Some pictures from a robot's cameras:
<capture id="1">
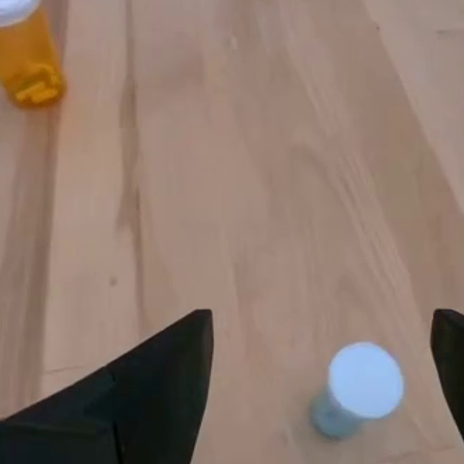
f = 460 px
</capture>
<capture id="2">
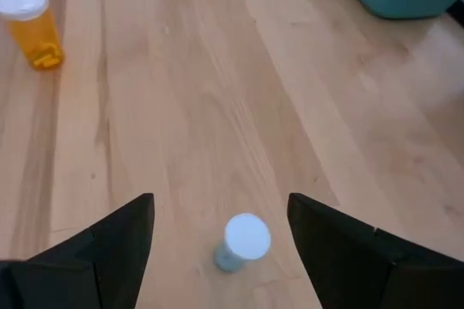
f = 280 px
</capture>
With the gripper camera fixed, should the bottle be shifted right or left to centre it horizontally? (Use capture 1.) right
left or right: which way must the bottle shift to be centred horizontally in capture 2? right
